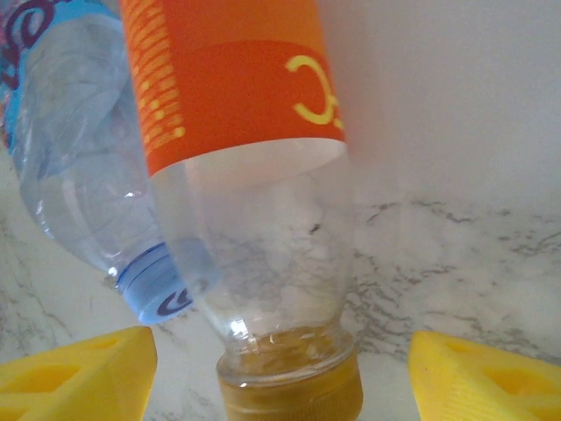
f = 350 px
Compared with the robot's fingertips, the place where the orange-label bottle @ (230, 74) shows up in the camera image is higher.
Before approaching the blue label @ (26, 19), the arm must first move 10.4 cm to the left and 8.5 cm up.
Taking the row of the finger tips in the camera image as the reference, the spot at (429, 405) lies below it.
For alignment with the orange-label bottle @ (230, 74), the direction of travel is left.
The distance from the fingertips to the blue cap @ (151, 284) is 4.6 cm.
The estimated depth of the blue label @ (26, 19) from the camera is 13.8 cm.
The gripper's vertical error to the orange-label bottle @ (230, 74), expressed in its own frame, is 6.8 cm up.
